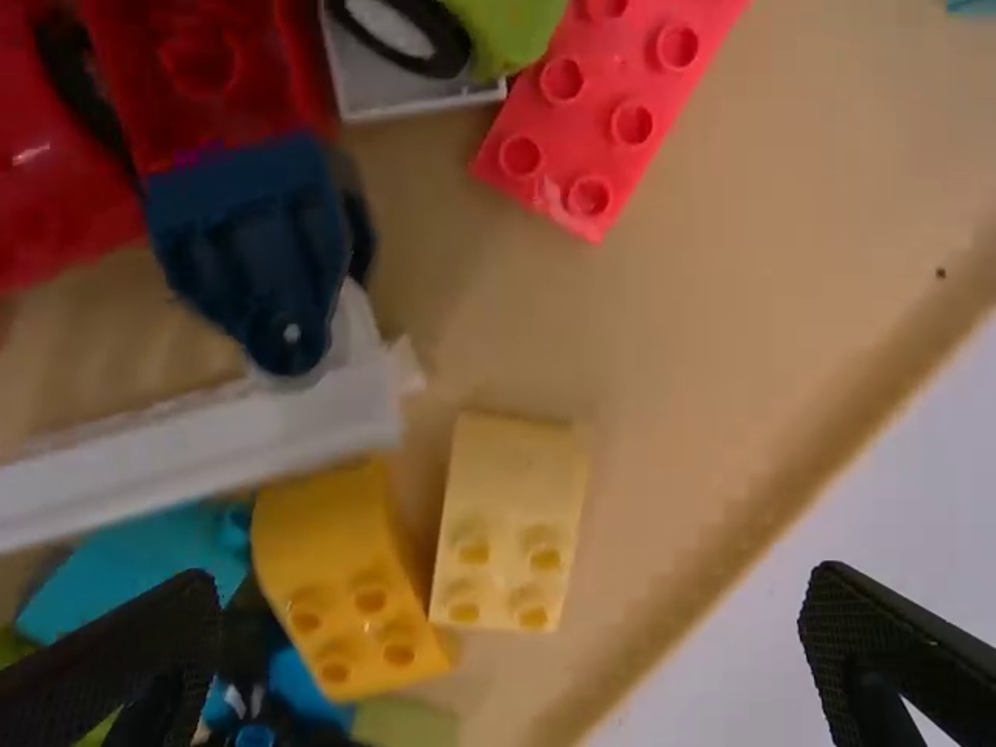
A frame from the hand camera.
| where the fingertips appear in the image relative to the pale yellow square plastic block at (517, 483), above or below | below |
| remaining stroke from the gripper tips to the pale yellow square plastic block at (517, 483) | 45 millimetres |
